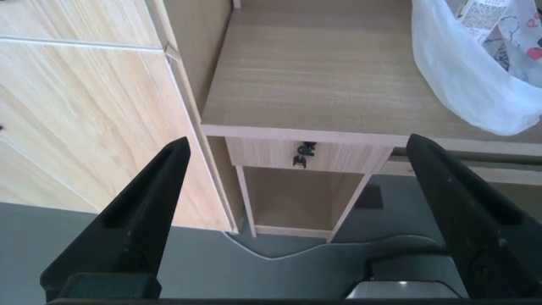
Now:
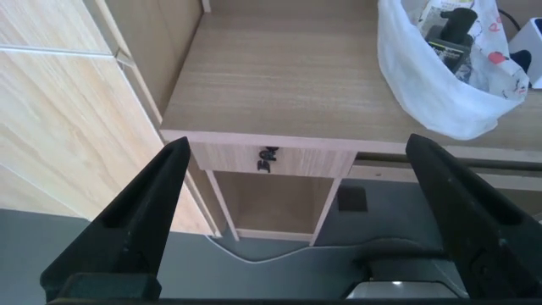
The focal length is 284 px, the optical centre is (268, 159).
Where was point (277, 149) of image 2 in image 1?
[315, 144]
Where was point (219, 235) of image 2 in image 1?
[237, 232]
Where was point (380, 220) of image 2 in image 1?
[396, 218]
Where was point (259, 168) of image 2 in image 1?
[295, 163]
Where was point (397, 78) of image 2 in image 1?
[437, 74]
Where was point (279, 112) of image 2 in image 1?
[319, 107]
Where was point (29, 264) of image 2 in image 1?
[48, 260]
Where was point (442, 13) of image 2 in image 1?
[485, 9]
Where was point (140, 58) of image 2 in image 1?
[184, 52]
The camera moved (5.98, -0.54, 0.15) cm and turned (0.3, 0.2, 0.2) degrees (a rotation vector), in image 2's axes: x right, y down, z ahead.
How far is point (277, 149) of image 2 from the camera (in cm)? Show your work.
Match in image 1: (315, 144)
Lens distortion: small
Without the rotation = (315, 144) rotated by (-0.3, -0.2, -0.2) degrees = (314, 145)
Disparity in x = 314 - 277 = 37 px
Pixels from centre = 314 - 268 = 46 px
Depth = (focal length · move right - pixels from centre · move ahead) / disparity = (284 · 5.98 - 46 · 0.15) / 37 = (1698.32 - 6.9) / 37 = 1691.42 / 37 = 45.7 cm
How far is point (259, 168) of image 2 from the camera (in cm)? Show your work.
Match in image 1: (295, 163)
Lens distortion: small
Without the rotation = (295, 163) rotated by (-0.3, -0.2, -0.2) degrees = (294, 164)
Disparity in x = 294 - 259 = 35 px
Pixels from centre = 294 - 268 = 26 px
Depth = (focal length · move right - pixels from centre · move ahead) / disparity = (284 · 5.98 - 26 · 0.15) / 35 = (1698.32 - 3.9) / 35 = 1694.42 / 35 = 48.4 cm
